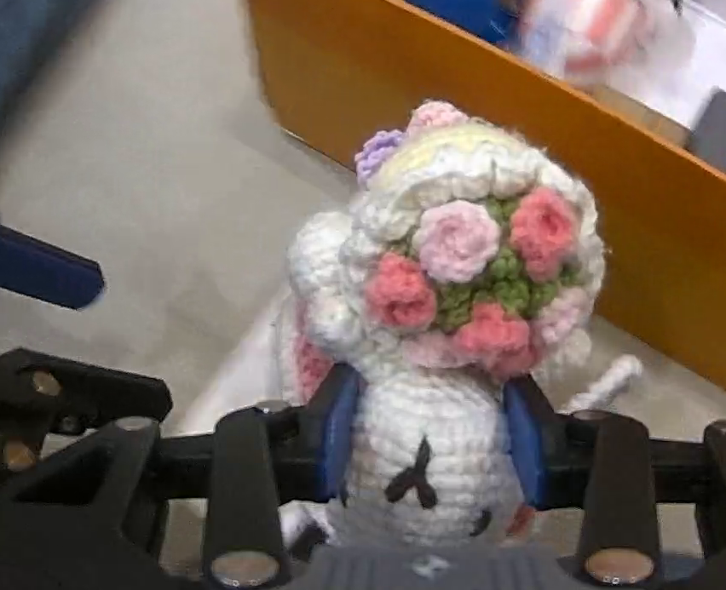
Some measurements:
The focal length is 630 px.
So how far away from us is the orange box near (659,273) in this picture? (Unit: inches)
7.6in
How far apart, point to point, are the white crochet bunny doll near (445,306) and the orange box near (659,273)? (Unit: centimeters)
10.5cm
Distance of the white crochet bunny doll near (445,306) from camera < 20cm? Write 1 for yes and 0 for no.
1
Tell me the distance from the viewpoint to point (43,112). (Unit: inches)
12.6in
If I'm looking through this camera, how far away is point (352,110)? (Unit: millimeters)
227mm
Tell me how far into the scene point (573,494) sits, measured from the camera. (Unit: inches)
3.6in
